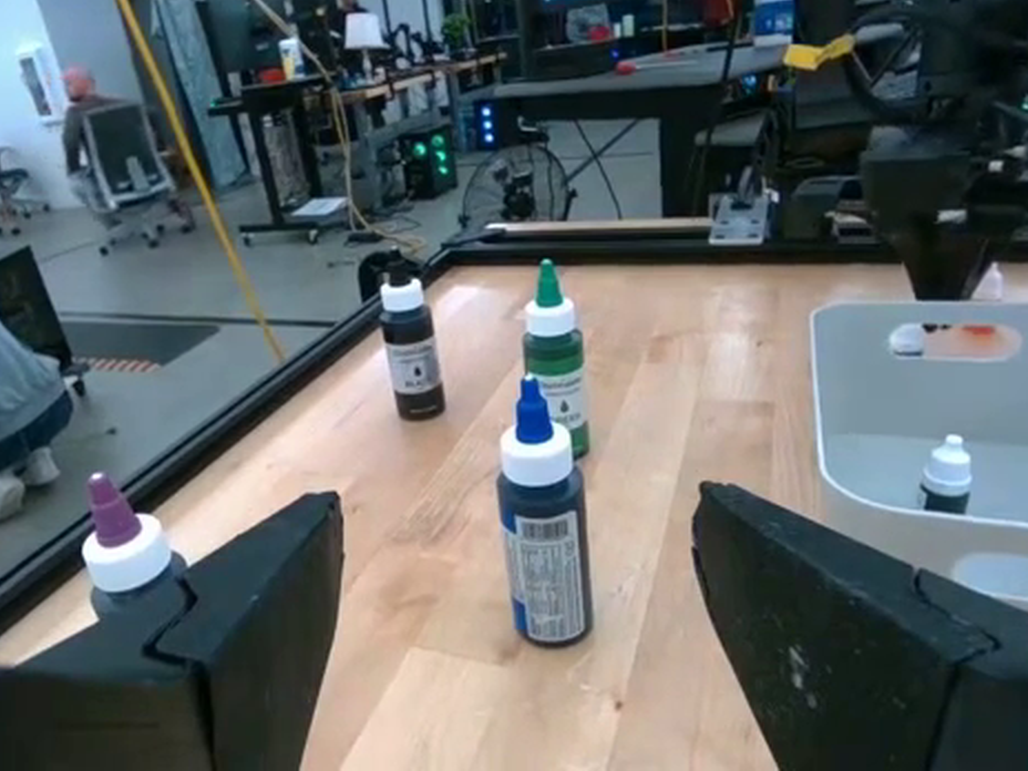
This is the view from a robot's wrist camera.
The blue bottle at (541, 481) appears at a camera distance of 27.3 centimetres.
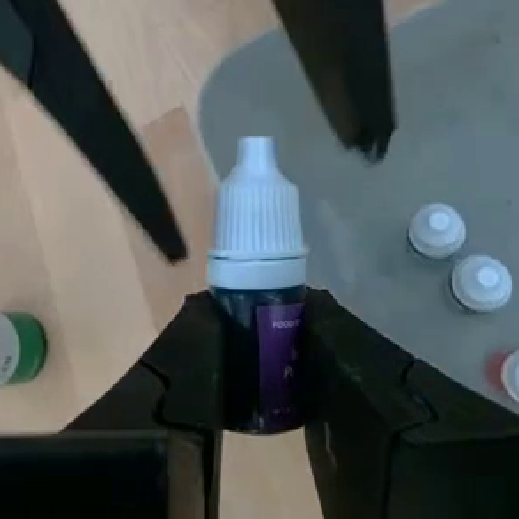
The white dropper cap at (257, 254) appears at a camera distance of 9.4 centimetres.
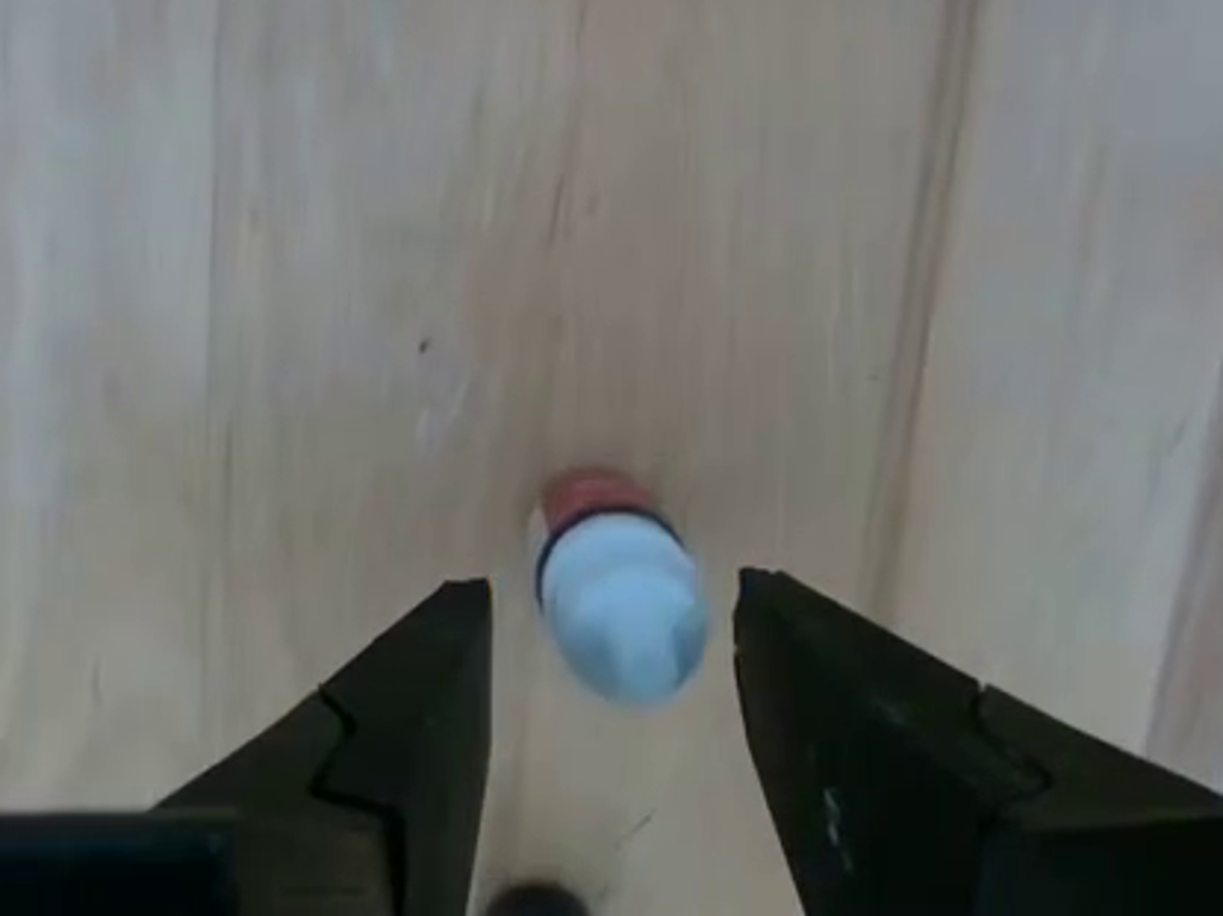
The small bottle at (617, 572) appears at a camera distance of 10.3 centimetres.
